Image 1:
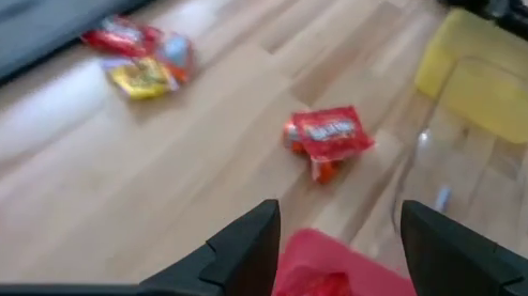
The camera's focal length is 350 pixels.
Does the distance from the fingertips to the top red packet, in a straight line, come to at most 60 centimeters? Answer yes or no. Yes
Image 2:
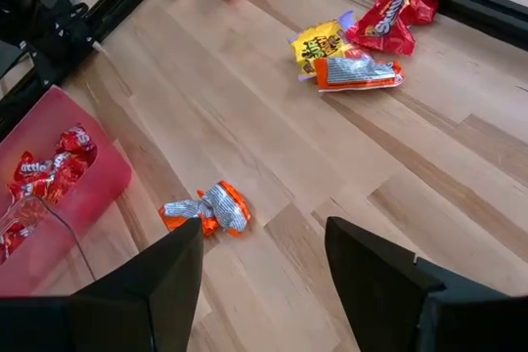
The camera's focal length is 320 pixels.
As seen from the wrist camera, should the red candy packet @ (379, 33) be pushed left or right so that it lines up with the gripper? Left
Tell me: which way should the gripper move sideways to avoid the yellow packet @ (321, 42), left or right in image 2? Left
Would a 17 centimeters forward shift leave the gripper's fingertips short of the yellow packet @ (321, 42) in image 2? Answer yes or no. Yes
